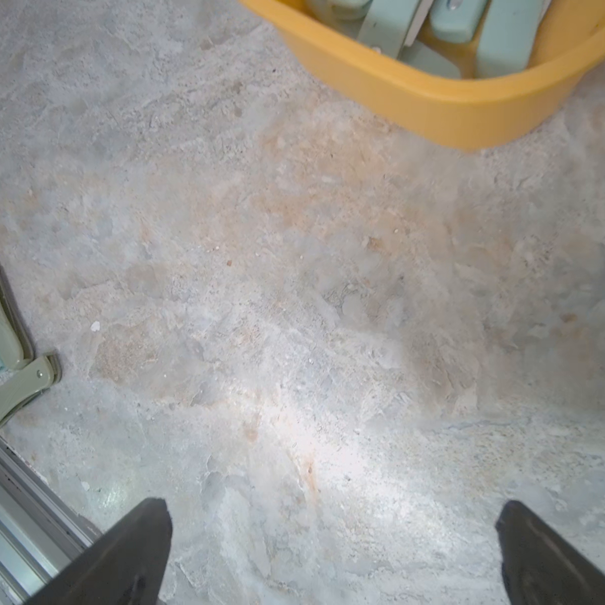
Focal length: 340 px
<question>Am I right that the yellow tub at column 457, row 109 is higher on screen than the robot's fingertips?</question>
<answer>yes</answer>
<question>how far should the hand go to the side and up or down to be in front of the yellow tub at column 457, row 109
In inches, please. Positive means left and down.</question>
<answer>(-1.5, -3.7)</answer>
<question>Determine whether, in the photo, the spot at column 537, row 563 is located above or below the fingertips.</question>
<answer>below</answer>
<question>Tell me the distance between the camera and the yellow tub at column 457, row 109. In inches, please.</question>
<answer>4.2</answer>
